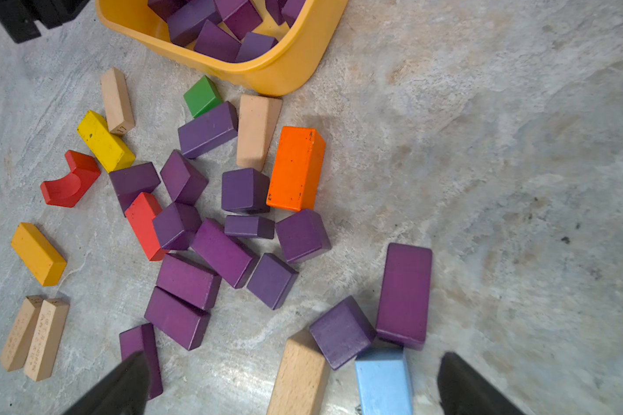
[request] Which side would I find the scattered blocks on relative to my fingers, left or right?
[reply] I'm going with left.
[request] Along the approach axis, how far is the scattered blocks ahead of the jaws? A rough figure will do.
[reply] Estimated 15 centimetres.
